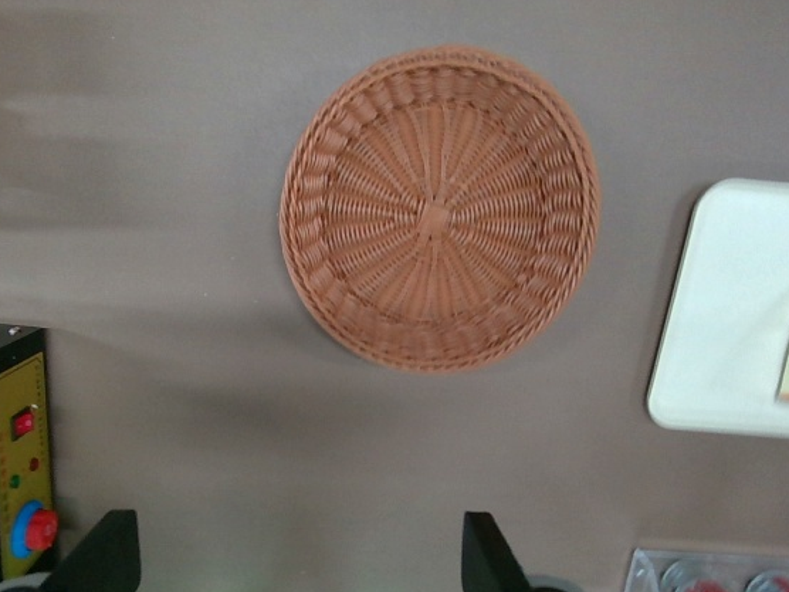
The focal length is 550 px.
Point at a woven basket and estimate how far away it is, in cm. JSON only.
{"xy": [442, 195], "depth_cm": 54.0}
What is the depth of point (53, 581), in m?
0.113
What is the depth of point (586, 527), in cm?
65.8
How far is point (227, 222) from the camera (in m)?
0.557
